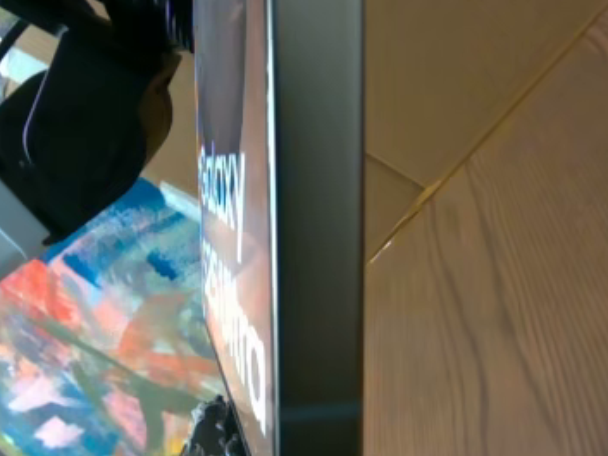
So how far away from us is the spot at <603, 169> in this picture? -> ~50.7 cm.
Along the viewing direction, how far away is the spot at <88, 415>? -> ~120.4 cm.
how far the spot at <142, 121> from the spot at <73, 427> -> ~121.7 cm.
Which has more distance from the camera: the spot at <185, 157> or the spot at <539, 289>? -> The spot at <185, 157>.
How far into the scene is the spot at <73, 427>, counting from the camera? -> ~123.7 cm.
